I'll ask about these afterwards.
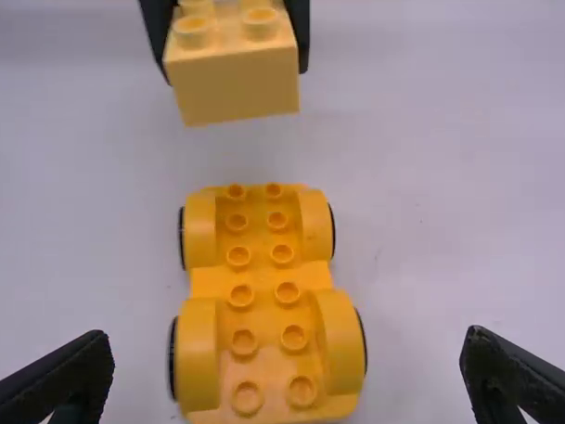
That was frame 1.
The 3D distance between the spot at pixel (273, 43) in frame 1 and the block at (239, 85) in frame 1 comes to 0.013 metres.
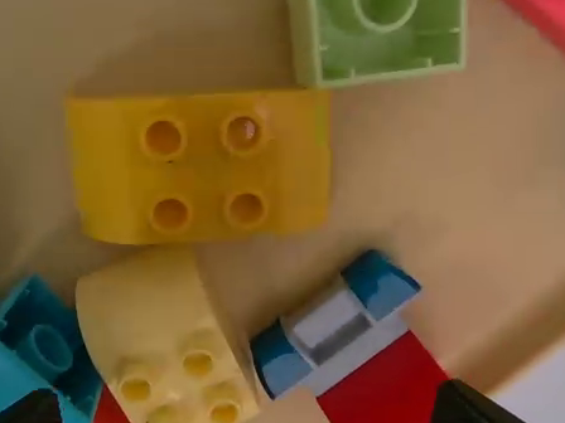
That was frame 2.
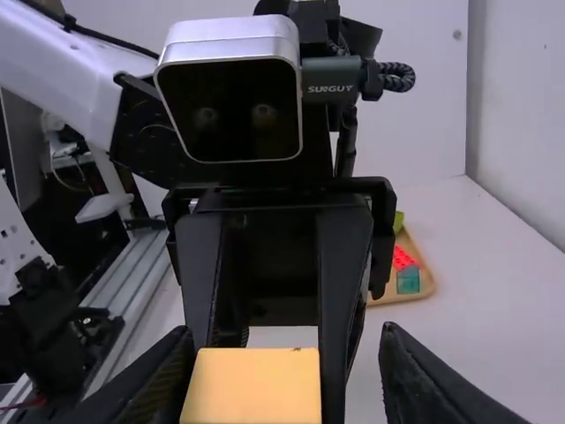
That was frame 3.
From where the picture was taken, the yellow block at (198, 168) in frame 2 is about 0.107 metres away.
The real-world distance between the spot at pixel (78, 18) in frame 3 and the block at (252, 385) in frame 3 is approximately 0.831 metres.
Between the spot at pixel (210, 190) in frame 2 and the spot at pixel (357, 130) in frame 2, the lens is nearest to the spot at pixel (210, 190) in frame 2.
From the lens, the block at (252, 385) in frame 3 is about 0.081 metres away.
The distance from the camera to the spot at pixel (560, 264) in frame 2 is 0.154 metres.
